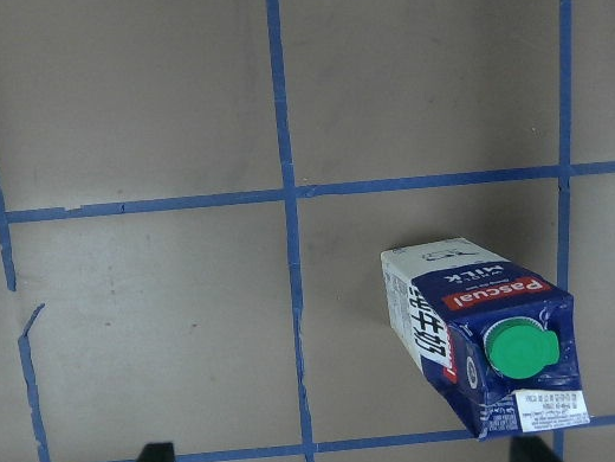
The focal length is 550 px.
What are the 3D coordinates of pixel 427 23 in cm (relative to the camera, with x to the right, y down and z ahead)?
(9.6, -16.7, 45.1)

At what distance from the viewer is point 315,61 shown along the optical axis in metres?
0.451

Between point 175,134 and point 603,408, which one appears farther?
point 603,408

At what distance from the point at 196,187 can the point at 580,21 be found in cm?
34.2

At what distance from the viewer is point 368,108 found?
45.9 cm

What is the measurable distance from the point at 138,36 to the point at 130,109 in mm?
57

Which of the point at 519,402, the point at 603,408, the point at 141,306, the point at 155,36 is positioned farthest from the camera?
the point at 603,408

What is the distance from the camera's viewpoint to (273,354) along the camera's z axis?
1.607 ft

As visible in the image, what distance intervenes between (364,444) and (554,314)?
0.897ft

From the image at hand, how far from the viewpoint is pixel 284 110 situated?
17.97 inches

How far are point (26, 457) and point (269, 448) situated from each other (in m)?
0.224

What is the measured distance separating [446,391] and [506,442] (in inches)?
9.00

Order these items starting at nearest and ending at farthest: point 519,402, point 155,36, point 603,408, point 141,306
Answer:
point 519,402
point 155,36
point 141,306
point 603,408

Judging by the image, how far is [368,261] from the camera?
481mm

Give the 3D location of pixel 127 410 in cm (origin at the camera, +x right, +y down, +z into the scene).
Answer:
(-16.4, 16.3, 49.2)

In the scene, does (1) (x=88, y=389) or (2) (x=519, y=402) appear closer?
(2) (x=519, y=402)

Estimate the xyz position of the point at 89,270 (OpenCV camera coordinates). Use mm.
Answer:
(-188, 34, 469)

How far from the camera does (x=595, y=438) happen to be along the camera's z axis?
52.0 cm

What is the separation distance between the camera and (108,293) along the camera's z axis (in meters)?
0.473

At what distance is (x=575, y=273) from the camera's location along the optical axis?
1.613 ft

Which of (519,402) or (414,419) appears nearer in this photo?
(519,402)

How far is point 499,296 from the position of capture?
0.312 meters

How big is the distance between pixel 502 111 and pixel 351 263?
7.00 inches
